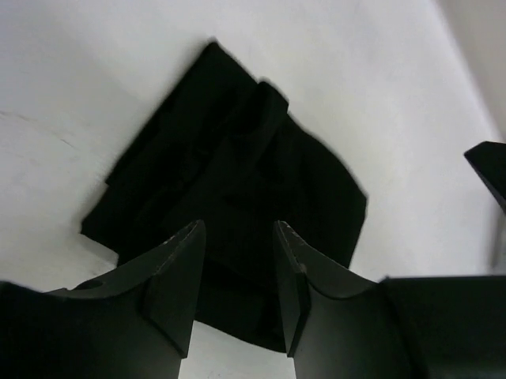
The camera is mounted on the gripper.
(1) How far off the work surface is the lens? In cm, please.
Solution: Approx. 19.9 centimetres
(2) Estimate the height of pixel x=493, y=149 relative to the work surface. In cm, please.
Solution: Approx. 14.7 centimetres
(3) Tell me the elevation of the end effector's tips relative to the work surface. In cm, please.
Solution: Approx. 7.6 centimetres
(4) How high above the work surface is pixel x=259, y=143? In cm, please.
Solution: Approx. 2.4 centimetres
